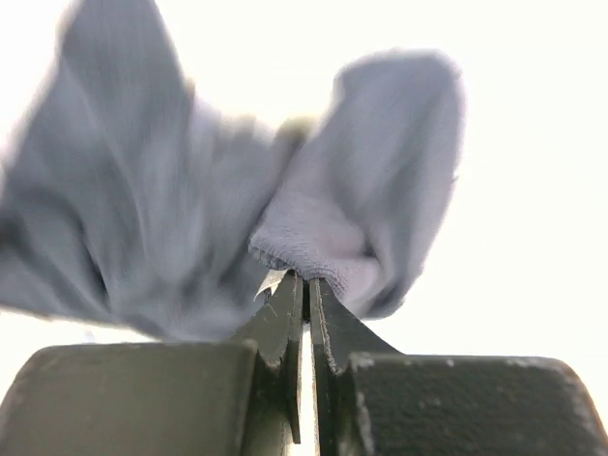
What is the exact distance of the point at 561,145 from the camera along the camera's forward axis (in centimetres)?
23.6

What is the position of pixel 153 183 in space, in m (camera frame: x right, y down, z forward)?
(-0.087, -0.026, 0.221)

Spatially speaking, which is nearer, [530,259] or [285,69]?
[285,69]

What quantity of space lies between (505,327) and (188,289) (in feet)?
0.74

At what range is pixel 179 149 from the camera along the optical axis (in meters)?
0.22

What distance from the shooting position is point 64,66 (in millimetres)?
212

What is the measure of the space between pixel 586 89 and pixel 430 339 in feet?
0.62

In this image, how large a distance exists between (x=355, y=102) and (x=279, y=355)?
0.549ft

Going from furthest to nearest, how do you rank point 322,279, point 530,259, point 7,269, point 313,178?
point 530,259 → point 7,269 → point 313,178 → point 322,279

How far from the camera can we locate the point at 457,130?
213mm

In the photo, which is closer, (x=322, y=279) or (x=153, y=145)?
(x=322, y=279)

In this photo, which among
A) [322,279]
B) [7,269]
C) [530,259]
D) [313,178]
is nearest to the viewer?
[322,279]

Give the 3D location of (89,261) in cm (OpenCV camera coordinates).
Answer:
(-13.3, 2.1, 23.6)

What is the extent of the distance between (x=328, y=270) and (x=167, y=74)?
0.15 m

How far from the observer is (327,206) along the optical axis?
0.663 ft

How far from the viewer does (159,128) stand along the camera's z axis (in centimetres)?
21.8

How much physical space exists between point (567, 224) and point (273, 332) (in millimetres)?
251

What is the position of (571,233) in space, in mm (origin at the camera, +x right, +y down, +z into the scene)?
(183, 4, 254)

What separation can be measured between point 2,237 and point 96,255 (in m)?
0.05

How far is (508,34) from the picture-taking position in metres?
0.22

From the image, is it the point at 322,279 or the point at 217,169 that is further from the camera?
the point at 217,169

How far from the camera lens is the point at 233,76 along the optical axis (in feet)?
0.72

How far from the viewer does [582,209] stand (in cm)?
24.9
